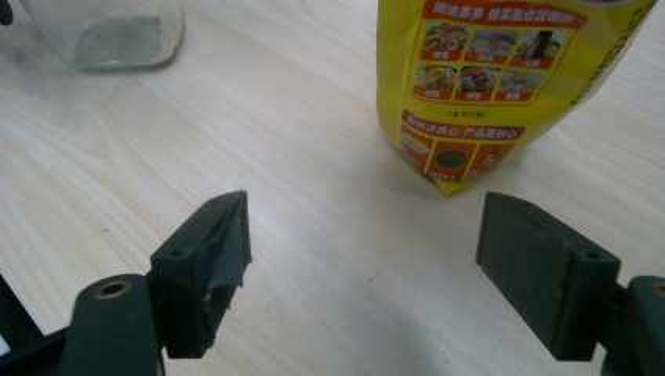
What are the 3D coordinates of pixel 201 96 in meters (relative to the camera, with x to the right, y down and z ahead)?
(-0.080, -0.056, 0.209)

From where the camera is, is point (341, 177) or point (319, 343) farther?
point (341, 177)

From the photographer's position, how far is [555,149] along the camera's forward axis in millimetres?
192

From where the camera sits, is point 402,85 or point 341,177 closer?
point 402,85

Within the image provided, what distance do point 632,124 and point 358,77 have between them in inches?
6.67

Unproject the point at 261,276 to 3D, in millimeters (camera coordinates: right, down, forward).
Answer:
(-30, 38, 147)

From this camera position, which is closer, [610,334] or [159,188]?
[610,334]

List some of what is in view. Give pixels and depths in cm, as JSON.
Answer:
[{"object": "yellow pouch", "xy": [486, 77], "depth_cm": 12.5}]

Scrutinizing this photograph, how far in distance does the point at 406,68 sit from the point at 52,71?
233mm

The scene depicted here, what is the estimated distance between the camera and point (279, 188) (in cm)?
17.2

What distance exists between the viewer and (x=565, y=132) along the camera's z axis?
199mm

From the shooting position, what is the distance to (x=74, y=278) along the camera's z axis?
0.145 metres

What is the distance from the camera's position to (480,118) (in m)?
0.137

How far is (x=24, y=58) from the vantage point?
228 millimetres

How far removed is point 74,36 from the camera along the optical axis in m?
0.243

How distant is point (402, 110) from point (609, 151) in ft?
0.448

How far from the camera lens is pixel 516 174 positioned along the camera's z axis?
0.594ft

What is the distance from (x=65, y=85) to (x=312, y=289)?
0.674 feet
